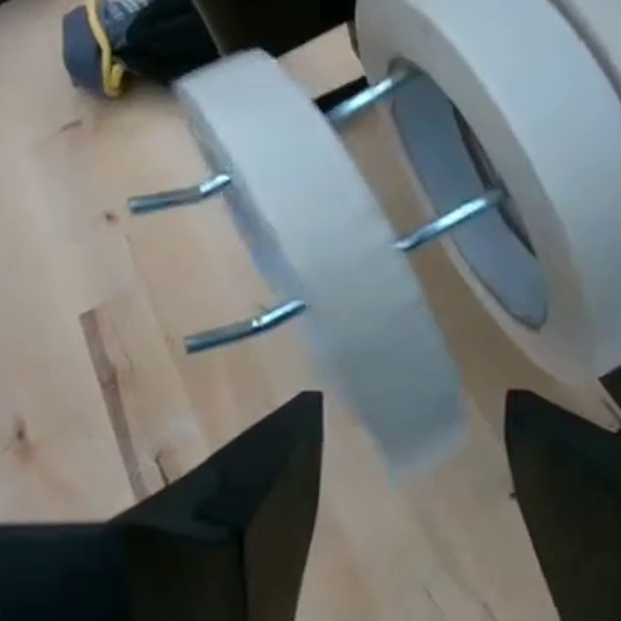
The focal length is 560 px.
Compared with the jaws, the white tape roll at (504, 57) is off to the right.
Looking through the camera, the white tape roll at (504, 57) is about 93 mm away.
